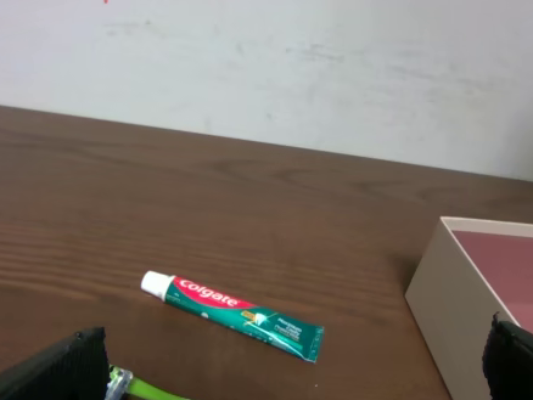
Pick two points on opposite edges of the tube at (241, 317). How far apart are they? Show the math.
True size: about 14.6 cm
Edge pixels: (141, 282), (319, 345)
Apparent size = sqrt((319 - 141)^2 + (345 - 282)^2) = 189 px
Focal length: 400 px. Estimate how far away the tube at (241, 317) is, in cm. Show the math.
Distance from the camera = focal length * true size / apparent size = 400 * 14.6 / 189 = 30.9 cm
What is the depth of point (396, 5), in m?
0.51
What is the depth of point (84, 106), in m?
0.57
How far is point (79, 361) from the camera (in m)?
0.08
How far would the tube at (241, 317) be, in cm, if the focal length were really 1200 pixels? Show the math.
Distance from the camera = focal length * true size / apparent size = 1200 * 14.6 / 189 = 92.7 cm
